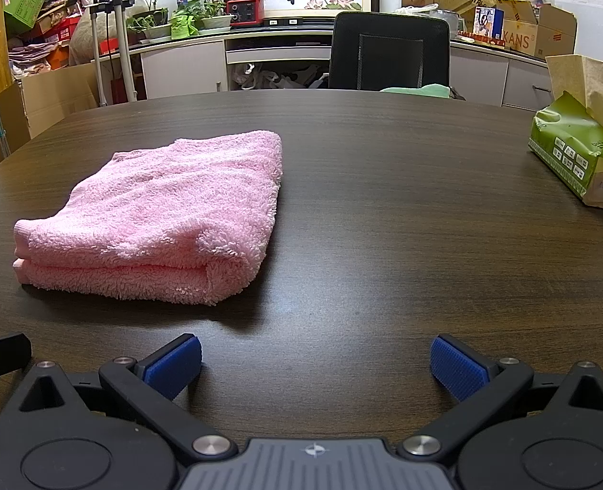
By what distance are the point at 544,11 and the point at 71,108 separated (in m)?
2.228

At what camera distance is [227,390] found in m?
0.136

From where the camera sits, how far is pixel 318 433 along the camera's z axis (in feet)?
0.394

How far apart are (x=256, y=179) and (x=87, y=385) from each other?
172 mm

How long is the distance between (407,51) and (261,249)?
1240 millimetres

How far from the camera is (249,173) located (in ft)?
0.749

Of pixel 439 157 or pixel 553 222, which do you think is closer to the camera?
pixel 553 222

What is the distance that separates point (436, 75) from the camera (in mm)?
1116

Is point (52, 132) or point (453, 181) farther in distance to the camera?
point (52, 132)

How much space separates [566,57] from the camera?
0.265 metres

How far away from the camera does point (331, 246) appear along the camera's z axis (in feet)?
0.688

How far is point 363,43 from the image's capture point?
1.128m

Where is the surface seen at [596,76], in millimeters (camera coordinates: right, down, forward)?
(278, -167, 222)

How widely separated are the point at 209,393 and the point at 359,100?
1.503 ft

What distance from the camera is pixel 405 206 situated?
24.5 centimetres

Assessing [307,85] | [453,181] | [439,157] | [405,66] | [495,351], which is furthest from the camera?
[307,85]

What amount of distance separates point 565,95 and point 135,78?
166.8 centimetres

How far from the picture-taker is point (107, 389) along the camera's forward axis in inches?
2.96

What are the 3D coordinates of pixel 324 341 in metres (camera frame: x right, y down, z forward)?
(0.010, 0.043, 0.156)

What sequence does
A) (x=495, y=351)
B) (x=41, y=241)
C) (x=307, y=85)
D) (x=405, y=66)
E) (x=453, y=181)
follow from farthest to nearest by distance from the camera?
(x=307, y=85) → (x=405, y=66) → (x=453, y=181) → (x=41, y=241) → (x=495, y=351)

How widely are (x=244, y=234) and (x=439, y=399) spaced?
4.59 inches

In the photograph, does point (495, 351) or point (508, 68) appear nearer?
point (495, 351)

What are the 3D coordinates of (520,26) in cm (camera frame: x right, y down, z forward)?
(106.0, -110.4, 126.5)
